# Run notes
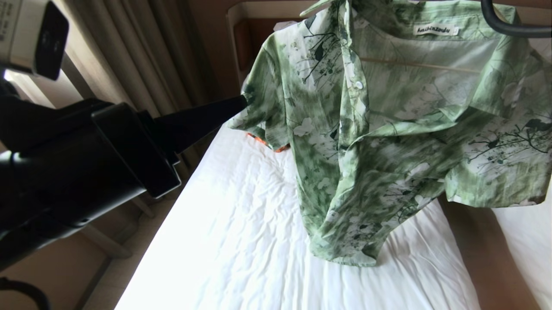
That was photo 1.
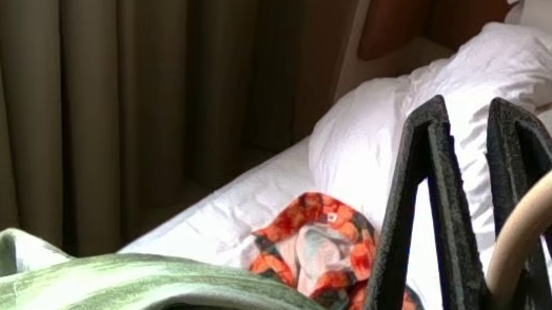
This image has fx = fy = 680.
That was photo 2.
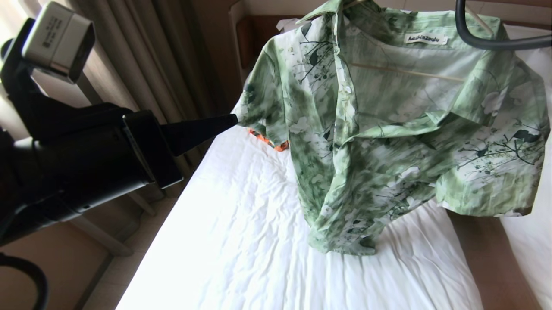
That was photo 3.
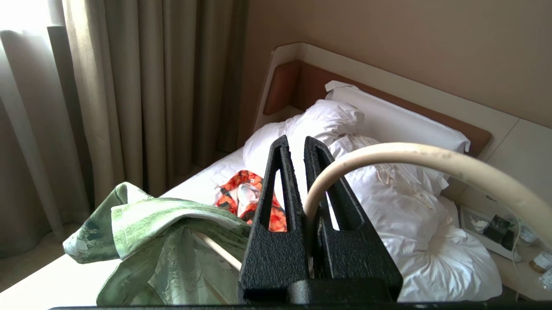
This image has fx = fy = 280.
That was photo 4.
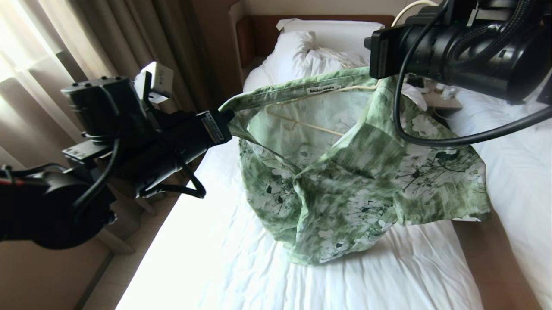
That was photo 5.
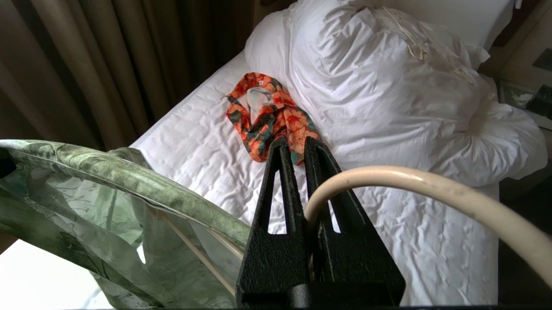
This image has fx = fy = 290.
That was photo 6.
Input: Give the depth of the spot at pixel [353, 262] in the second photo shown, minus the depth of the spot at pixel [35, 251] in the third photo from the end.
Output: -51 cm
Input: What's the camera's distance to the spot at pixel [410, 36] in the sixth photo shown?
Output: 88 cm
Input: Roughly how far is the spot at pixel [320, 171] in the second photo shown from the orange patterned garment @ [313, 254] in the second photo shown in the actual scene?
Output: 25 cm
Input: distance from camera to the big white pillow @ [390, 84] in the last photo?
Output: 83 cm
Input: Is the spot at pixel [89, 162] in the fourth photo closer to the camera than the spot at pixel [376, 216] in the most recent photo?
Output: no
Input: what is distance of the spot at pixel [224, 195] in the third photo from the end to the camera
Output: 118 cm
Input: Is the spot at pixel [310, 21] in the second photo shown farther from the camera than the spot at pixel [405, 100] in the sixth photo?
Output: yes
